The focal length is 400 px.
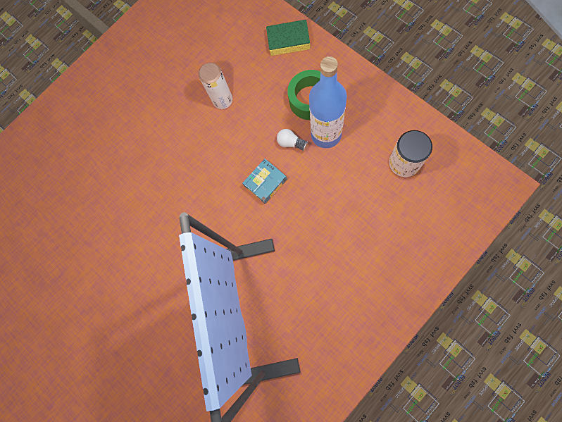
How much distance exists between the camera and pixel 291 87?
3.215 feet

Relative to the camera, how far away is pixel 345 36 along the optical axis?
2088 mm

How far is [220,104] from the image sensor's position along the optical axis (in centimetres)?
100.9

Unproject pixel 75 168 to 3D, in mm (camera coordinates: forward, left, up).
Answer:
(1039, 531, 109)

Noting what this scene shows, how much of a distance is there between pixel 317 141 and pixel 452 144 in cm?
32.2

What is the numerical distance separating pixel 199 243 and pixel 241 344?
0.686 ft

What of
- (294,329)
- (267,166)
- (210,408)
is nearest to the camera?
(210,408)

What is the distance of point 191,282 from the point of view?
52.0cm

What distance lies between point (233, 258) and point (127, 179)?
348 mm

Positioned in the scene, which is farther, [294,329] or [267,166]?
[267,166]

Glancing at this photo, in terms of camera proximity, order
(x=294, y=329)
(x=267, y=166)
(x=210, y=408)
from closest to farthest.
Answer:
1. (x=210, y=408)
2. (x=294, y=329)
3. (x=267, y=166)

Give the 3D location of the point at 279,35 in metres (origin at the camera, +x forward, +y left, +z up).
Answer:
(1.034, 0.005, 0.451)

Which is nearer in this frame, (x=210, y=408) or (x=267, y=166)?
(x=210, y=408)

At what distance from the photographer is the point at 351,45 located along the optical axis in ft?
6.801

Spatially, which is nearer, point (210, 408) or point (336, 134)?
point (210, 408)

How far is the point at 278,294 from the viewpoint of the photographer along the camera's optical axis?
3.023 ft

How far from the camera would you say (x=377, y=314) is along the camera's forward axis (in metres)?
0.891

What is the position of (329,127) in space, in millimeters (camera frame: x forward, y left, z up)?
(868, -104, 181)

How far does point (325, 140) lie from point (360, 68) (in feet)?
0.780

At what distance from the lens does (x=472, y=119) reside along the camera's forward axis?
1.926 m

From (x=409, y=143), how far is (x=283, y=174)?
0.953 feet

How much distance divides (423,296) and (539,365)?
117.4cm

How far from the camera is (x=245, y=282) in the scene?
93.4cm
